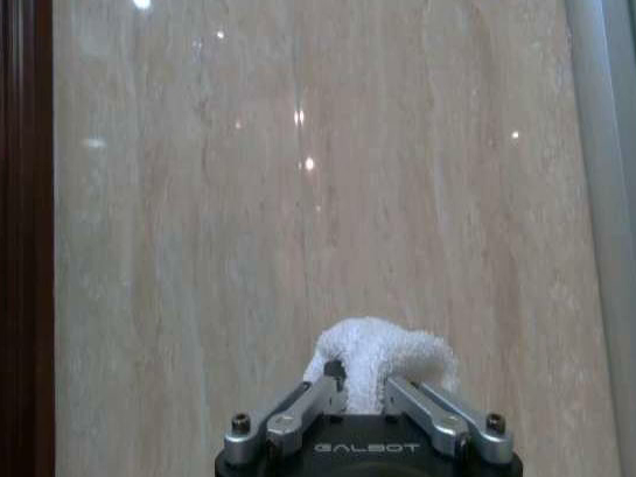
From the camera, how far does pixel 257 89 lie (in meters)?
0.338

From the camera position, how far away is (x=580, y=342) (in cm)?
29.5

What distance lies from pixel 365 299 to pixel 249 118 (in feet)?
0.508

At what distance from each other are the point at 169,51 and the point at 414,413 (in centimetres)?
31.6

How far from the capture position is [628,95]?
28.5 cm

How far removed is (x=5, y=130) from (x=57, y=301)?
111mm

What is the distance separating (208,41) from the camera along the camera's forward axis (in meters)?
0.346

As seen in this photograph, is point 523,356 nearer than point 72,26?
Yes

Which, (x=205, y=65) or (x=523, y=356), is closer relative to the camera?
(x=523, y=356)

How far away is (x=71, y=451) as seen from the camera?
322mm

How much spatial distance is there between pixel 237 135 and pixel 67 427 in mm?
233

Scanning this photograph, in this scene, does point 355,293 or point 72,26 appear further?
point 72,26

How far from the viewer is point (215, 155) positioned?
336 mm

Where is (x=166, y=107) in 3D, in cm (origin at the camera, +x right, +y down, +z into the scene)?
(-13.2, -8.6, 34.2)

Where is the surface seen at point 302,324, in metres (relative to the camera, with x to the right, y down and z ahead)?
(-0.011, 0.054, 0.317)

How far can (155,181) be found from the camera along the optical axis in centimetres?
33.7

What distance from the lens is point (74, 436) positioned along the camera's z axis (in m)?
0.322
